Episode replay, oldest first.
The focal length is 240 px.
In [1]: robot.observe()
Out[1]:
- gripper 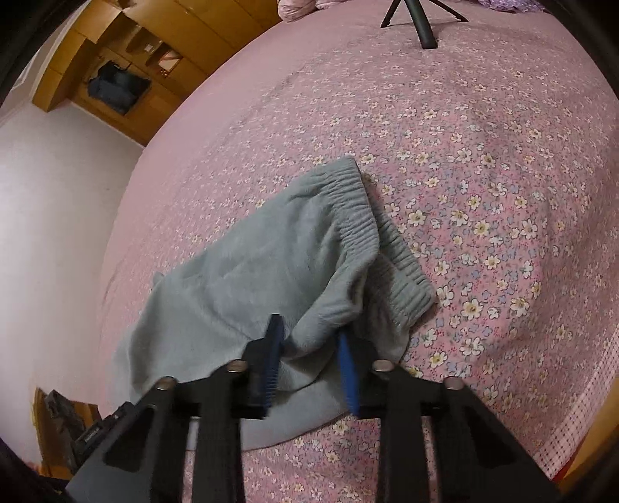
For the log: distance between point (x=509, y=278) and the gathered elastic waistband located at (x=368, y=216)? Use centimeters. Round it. The distance from point (x=509, y=278) to the gathered elastic waistband located at (x=368, y=216) is 9 centimeters.
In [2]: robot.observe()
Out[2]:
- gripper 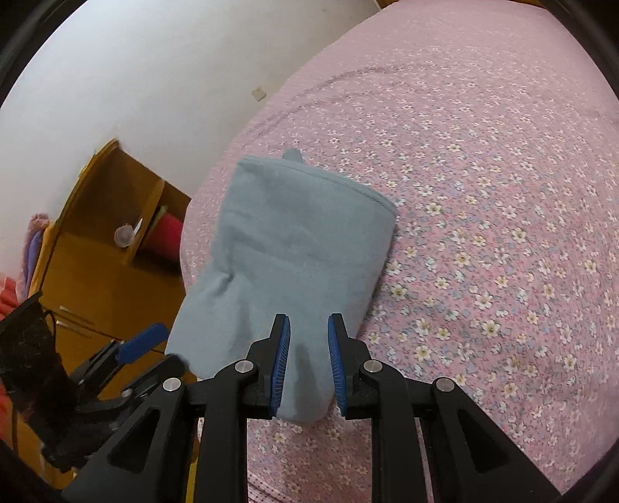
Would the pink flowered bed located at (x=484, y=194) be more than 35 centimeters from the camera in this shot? No.
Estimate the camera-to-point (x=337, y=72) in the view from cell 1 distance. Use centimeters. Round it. The camera sees point (x=337, y=72) in the view from cell 1 at a depth of 24 centimeters.
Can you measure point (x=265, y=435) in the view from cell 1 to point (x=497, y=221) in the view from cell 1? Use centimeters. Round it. The vector from point (x=265, y=435) in the view from cell 1 to point (x=497, y=221) in the view from cell 1 has a length of 20 centimeters.
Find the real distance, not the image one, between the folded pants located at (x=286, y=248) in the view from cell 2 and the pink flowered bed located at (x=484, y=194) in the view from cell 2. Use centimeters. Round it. Taking depth into account, the folded pants located at (x=286, y=248) in the view from cell 2 and the pink flowered bed located at (x=484, y=194) in the view from cell 2 are 18 centimeters apart.
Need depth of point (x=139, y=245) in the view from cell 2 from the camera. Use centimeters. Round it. Measured from the camera, point (x=139, y=245) in the view from cell 2 is 90 centimeters away.
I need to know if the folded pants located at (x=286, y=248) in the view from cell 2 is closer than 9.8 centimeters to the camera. No.
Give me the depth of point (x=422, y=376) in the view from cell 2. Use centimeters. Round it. Point (x=422, y=376) in the view from cell 2 is at a depth of 14 centimeters.
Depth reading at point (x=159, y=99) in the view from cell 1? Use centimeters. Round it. From where the picture was taken, point (x=159, y=99) in the view from cell 1 is about 215 centimeters away.
